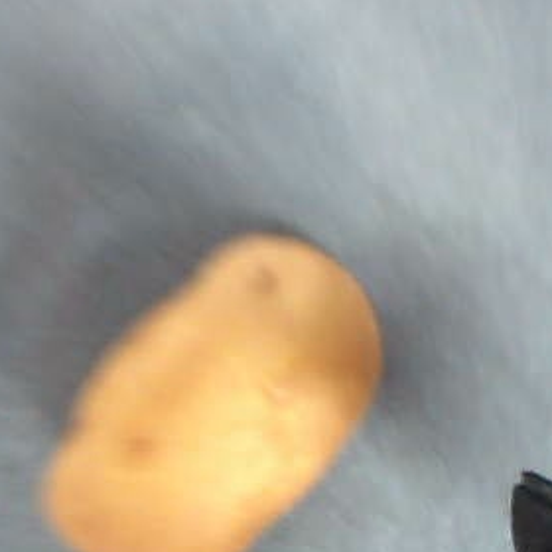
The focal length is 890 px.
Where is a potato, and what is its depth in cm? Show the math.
Location: (213, 414)
Endpoints: (129, 330), (299, 500)
Apparent size = √((299 − 129)² + (500 − 330)²) = 240 px
Physical size ≈ 6.1 cm
Depth = focal length × physical size / apparent size = 890 × 6.1 / 240 = 22.6 cm
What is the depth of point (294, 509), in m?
0.25
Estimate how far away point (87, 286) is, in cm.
27.7
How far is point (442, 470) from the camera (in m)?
0.24
